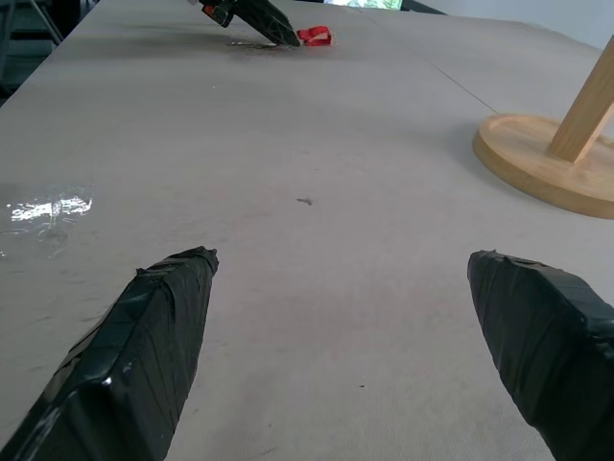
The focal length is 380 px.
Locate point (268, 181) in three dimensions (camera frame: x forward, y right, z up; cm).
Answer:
(22.4, -2.0, 2.9)

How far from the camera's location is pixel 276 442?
116 mm

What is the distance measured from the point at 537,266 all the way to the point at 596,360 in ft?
0.080

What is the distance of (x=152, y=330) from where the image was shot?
0.066m

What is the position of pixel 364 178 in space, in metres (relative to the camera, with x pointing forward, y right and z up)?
(0.239, 0.039, 0.033)

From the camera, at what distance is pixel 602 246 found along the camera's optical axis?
21.7 centimetres

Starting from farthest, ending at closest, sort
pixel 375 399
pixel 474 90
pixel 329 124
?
pixel 474 90 > pixel 329 124 > pixel 375 399

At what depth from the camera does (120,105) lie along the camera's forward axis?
0.272 metres

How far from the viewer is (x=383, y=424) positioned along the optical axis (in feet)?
0.409

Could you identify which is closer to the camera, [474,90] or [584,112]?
[584,112]

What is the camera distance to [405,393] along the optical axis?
0.134 meters

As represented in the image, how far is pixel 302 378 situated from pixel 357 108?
0.247 meters

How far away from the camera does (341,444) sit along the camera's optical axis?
0.118 m

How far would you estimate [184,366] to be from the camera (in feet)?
0.265

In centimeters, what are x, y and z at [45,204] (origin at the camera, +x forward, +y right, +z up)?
(18.7, -12.8, 1.3)

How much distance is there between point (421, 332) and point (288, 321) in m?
0.055

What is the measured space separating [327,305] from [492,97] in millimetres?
337

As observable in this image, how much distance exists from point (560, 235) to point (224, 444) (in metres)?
0.214

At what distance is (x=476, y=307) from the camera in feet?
0.321

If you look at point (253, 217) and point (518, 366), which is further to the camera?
point (253, 217)

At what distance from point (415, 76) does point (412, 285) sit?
0.311 m

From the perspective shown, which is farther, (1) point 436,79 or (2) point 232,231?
(1) point 436,79

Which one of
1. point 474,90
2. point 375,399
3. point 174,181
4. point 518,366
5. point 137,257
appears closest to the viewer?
point 518,366
